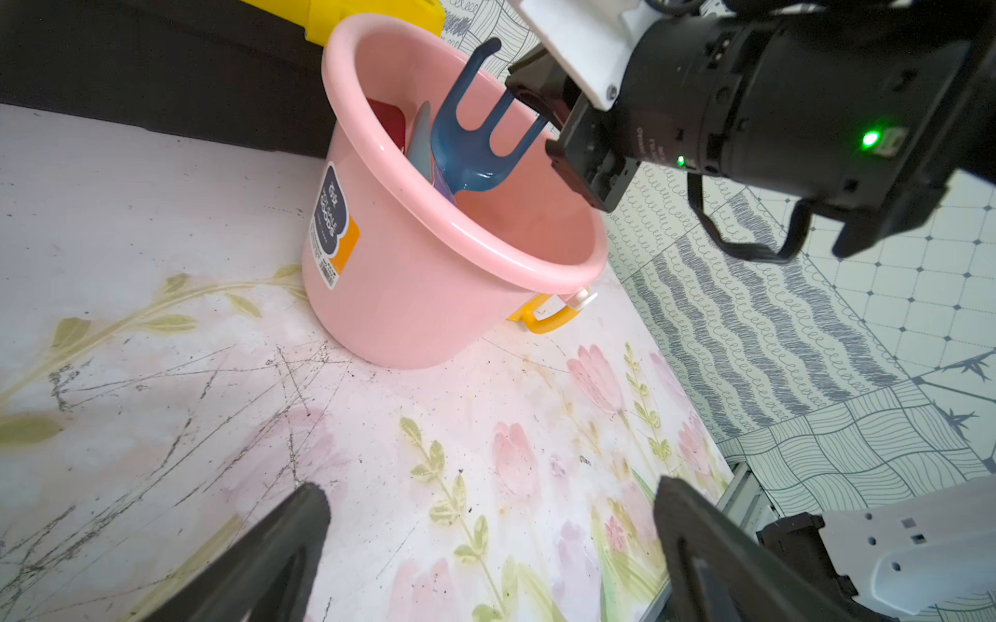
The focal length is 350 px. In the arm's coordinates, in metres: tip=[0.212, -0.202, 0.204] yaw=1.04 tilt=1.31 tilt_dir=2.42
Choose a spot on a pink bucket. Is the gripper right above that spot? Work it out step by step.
Pink bucket: pixel (441, 268)
Going straight down, the gripper lands at: (313, 592)
Error right in the picture ≈ -0.010 m, ignoring height (the point only appears right of the landing spot because of the viewpoint)
Error up in the picture ≈ 0.119 m
Picture right, in the arm's axes = (cos(yaw), sin(yaw)) = (cos(1.04), sin(1.04)) = (0.506, 0.862)
Picture up, in the arm's axes = (-sin(yaw), cos(yaw)) = (-0.862, 0.506)
Move = error right × picture right + error up × picture up = -0.010 × (0.506, 0.862) + 0.119 × (-0.862, 0.506) = (-0.108, 0.052) m
New position = tip + move = (0.212, -0.202) + (-0.108, 0.052) = (0.104, -0.150) m
Length of the move = √((-0.108)² + 0.052²) = 0.120 m
Lined up (within 0.02 m)? 0.120 ≥ 0.02, so no
